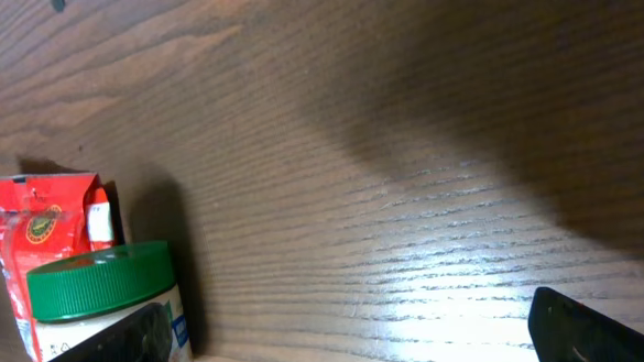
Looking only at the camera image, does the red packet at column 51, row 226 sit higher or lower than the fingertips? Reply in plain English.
In the camera image, the red packet at column 51, row 226 appears higher than the fingertips.
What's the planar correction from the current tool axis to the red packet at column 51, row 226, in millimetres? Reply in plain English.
The in-plane displacement from the gripper axis to the red packet at column 51, row 226 amounts to 189 mm to the left and 42 mm down.
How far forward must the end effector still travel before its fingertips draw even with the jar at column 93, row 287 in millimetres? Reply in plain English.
In the gripper's forward direction, the gap from the tips to the jar at column 93, row 287 measures 62 mm.
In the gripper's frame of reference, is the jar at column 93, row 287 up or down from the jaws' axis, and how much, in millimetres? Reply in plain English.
The TCP, moving up or down in the tool frame to center on the jar at column 93, row 287, needs to go 38 mm down.
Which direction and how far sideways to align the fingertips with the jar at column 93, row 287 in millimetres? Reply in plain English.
The arm's lateral step to align the jaws with the jar at column 93, row 287 is 117 mm to the left.
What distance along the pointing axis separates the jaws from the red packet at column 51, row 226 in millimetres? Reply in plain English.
To be level with the red packet at column 51, row 226, the gripper must still advance 129 mm.
